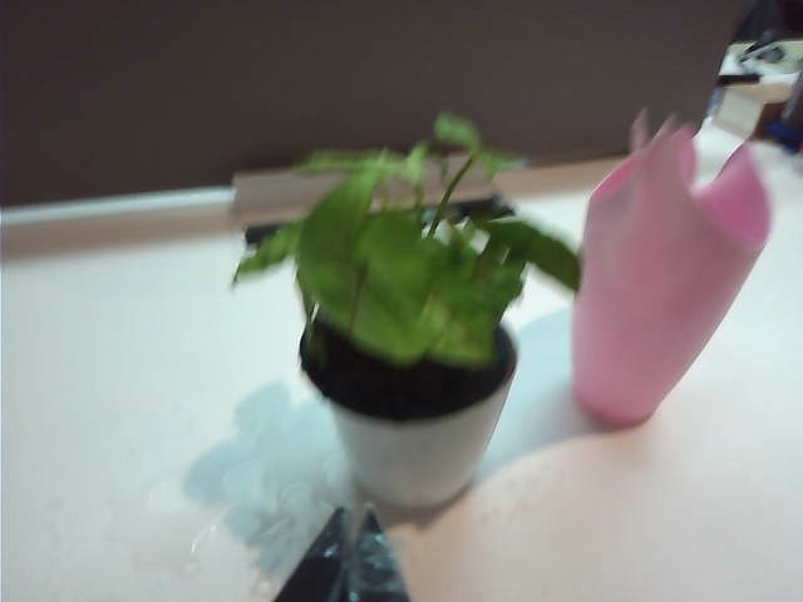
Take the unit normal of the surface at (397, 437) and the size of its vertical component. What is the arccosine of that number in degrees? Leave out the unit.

77

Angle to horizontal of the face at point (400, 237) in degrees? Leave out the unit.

68

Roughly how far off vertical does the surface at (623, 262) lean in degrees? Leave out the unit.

2

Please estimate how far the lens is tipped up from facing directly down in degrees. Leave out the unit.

54

